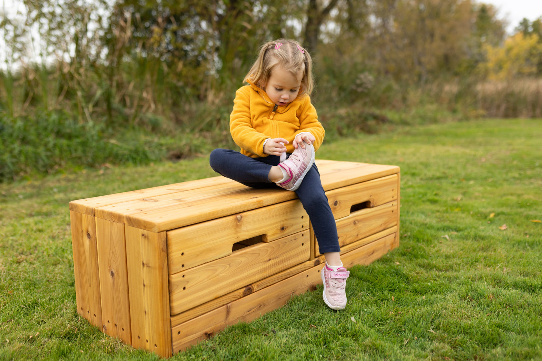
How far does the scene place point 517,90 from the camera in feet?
43.1

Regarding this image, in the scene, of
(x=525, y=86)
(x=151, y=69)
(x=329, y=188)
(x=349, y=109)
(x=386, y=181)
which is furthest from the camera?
(x=525, y=86)

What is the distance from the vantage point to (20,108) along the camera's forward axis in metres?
5.43

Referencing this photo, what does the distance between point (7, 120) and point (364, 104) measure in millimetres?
8199

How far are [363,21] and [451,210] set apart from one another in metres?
9.34

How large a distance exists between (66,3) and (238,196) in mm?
5608

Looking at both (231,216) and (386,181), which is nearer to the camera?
(231,216)

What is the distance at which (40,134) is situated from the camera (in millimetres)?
5297

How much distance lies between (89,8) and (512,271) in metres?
6.51

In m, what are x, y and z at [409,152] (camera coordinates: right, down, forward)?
(2.24, -0.46, 6.69)

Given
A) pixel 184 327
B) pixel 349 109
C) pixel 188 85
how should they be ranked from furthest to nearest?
pixel 349 109 > pixel 188 85 > pixel 184 327

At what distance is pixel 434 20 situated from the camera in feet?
61.3

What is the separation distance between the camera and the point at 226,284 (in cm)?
175

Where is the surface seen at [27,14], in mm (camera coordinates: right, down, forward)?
(-3218, -2202, 5441)

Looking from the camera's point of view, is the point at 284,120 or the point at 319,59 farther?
the point at 319,59

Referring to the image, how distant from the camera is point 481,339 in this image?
5.38 ft

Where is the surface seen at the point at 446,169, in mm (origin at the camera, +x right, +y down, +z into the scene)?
(2278, -146, 5352)

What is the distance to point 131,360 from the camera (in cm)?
154

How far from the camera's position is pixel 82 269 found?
1872 millimetres

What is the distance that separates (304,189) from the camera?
80.0 inches

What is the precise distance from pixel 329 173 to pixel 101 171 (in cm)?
356

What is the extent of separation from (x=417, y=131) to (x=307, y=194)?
845 centimetres

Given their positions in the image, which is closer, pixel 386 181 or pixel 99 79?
pixel 386 181
